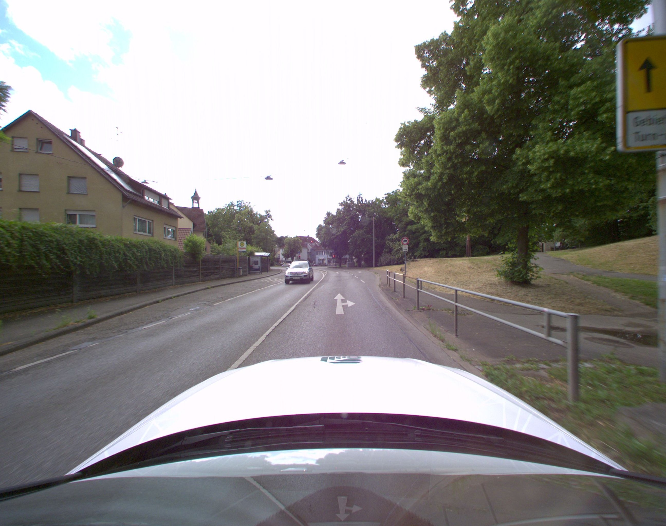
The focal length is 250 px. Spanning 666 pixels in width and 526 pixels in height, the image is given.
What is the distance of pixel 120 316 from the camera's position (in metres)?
7.14

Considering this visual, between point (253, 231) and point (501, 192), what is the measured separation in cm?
4446

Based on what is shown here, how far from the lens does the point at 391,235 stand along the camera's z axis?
51889 millimetres

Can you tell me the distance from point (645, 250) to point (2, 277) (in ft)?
97.5

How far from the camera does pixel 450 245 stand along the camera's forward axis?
4044cm

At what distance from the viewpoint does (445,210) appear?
1020 cm

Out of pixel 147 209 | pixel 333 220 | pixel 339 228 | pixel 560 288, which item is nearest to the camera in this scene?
pixel 560 288

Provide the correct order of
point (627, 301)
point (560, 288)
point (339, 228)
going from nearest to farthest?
point (627, 301) < point (560, 288) < point (339, 228)

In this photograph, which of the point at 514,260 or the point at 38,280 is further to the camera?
the point at 514,260

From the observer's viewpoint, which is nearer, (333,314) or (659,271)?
(333,314)

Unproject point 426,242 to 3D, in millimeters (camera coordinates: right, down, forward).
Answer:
(15606, -3287, 43725)

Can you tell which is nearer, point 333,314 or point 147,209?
point 333,314

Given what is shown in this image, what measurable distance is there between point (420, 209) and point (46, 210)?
2666 cm

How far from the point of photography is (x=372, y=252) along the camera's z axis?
5115 centimetres

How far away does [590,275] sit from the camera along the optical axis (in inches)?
496

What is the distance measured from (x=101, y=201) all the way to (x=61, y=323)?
19075 millimetres

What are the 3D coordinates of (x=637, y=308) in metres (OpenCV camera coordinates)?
(8.88, 1.38, 7.38)

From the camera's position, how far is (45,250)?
24.3 feet

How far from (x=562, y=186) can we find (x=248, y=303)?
36.0 ft

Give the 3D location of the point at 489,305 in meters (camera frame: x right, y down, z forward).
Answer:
(4.93, 1.40, 8.10)

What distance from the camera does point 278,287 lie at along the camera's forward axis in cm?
1653

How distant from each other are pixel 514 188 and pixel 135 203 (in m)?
26.8

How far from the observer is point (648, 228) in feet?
69.3
